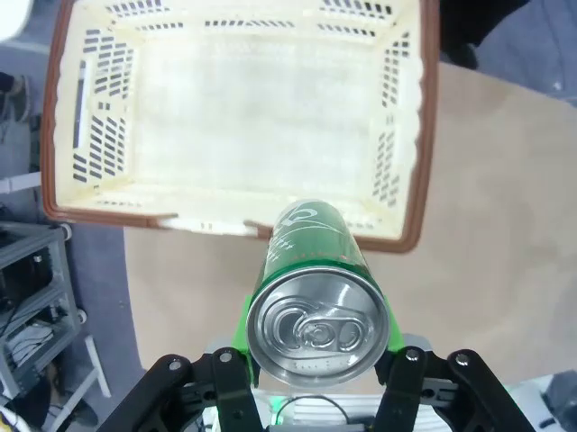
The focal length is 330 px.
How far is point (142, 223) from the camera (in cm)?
28.5
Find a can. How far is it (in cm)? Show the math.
Position in the image: (319, 326)
Opposite edges: (246, 331), (367, 268)
Span in the image = √((367 − 246)² + (331 − 268)²) = 136 px
True span ≈ 4.6 cm
Distance = focal length × true span ÷ span in the image = 330 × 4.6 ÷ 136 = 11.2 cm
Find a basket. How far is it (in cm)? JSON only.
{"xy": [199, 116], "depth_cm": 45.3}
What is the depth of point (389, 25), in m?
0.327
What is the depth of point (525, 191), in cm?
45.7
